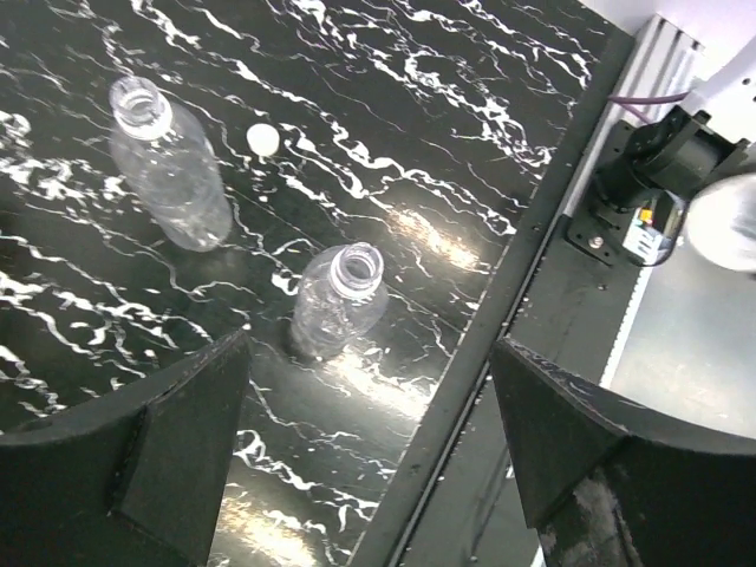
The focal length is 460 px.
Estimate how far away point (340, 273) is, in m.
0.276
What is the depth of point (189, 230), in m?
0.397
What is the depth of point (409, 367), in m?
0.474
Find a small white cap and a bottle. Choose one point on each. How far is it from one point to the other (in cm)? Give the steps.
Small white cap: pixel (264, 138), depth ≈ 49.3 cm
Bottle: pixel (161, 150), depth ≈ 29.4 cm
Gap in the image plane ≈ 7.4 cm
Depth gap = 49.3 − 29.4 = 19.9 cm
Distance = √(gap in the image plane² + depth gap²) = √(7.4² + 19.9²) = 21.2 cm
